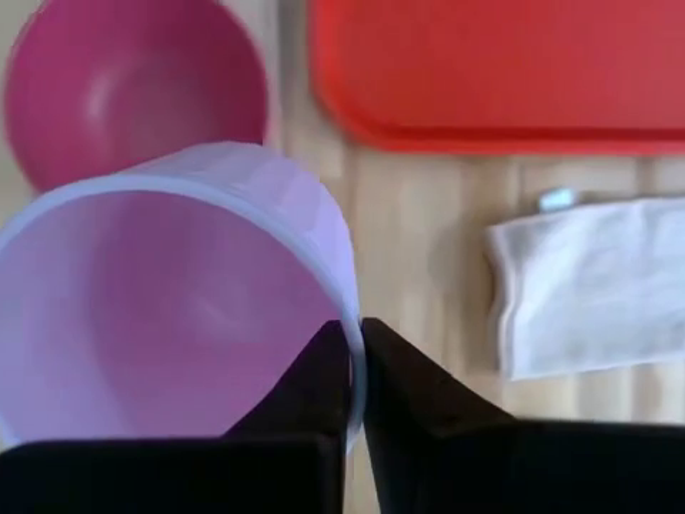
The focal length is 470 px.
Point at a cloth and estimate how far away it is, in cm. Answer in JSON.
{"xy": [625, 280], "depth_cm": 34.6}
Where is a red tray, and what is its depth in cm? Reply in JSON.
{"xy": [450, 76], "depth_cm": 33.9}
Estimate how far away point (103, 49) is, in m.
0.297
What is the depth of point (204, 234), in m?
0.139
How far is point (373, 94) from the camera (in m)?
0.338
